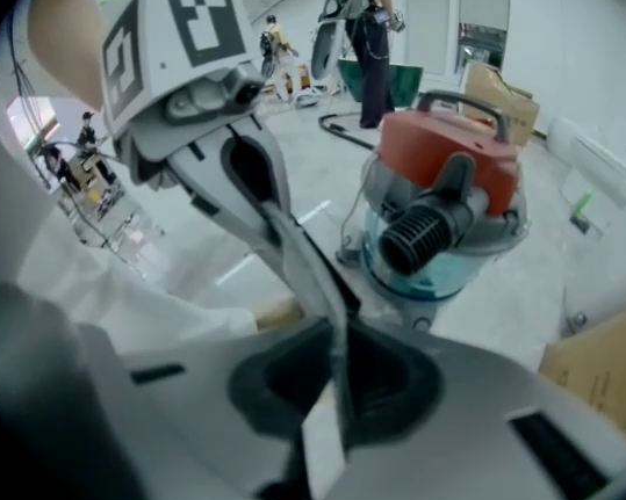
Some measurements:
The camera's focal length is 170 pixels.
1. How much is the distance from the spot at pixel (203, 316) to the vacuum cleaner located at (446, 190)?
47.8 cm.
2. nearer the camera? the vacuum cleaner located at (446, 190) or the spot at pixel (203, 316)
The vacuum cleaner located at (446, 190).
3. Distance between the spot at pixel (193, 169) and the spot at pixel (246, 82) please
6.5 cm.
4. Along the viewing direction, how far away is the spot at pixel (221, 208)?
11.0 cm.
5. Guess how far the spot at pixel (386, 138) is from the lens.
19.2 cm.
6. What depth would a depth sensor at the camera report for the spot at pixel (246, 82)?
8.2 cm.
